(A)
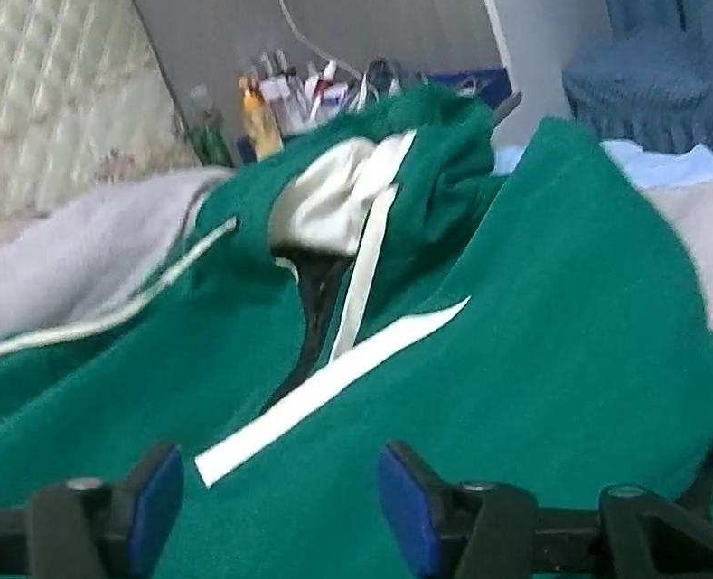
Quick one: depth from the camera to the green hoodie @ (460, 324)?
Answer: 33.4 cm.
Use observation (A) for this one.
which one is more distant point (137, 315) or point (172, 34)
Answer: The farther one is point (172, 34).
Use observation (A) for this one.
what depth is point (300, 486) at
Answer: Approximately 28.8 cm.
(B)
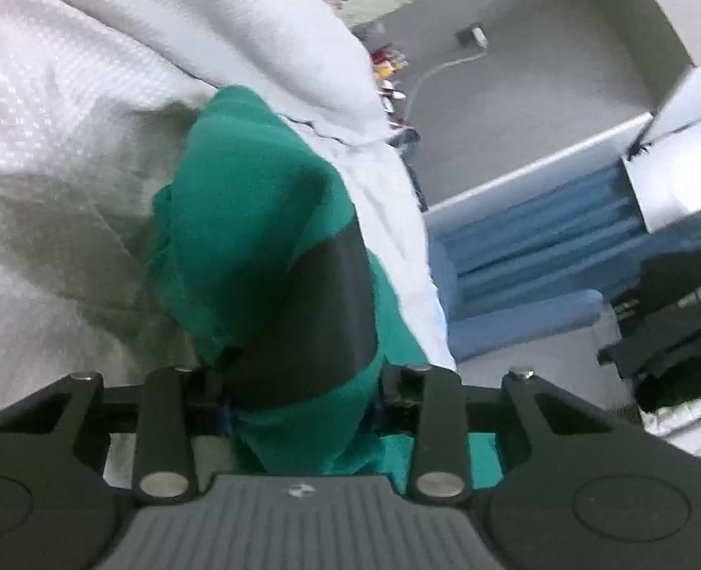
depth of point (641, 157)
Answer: About 182.9 cm.
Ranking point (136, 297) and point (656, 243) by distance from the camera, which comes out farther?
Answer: Probably point (656, 243).
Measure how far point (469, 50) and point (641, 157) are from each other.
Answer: Straight line: 111.4 cm.
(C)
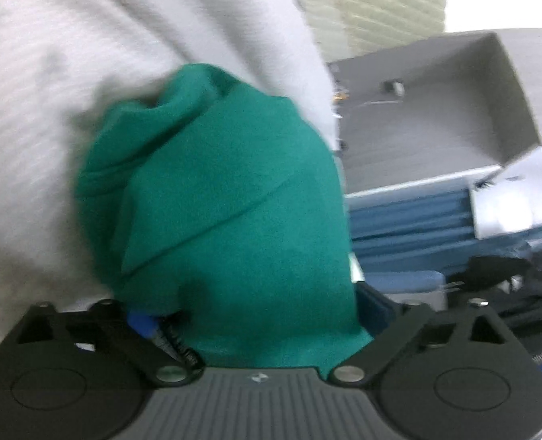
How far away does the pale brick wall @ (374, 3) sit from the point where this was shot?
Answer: The camera is 62.8 cm from the pale brick wall @ (374, 3).
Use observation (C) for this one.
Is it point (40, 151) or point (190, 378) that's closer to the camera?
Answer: It's point (190, 378).
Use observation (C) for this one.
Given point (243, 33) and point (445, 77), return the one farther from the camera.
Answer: Looks like point (445, 77).
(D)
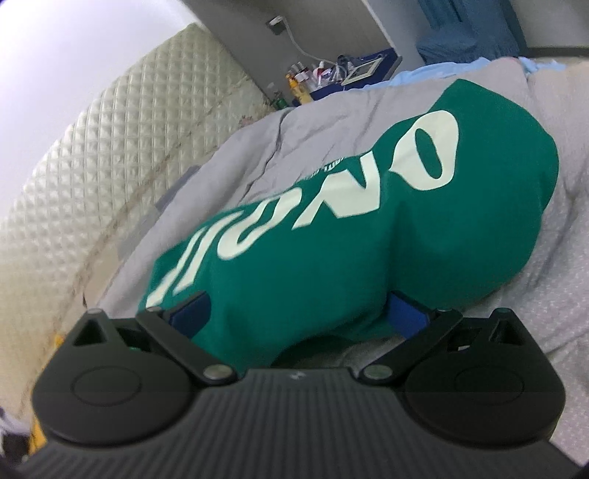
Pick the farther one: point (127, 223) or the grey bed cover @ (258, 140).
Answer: Probably point (127, 223).
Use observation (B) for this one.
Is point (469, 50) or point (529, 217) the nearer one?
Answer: It's point (469, 50).
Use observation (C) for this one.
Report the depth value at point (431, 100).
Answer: Around 119.2 cm.
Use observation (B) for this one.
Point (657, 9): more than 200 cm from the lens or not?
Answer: No
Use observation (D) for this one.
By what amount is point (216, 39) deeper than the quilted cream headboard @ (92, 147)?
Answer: About 22.7 cm further away.
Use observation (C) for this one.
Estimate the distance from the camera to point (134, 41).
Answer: I'd say 15.8 cm.
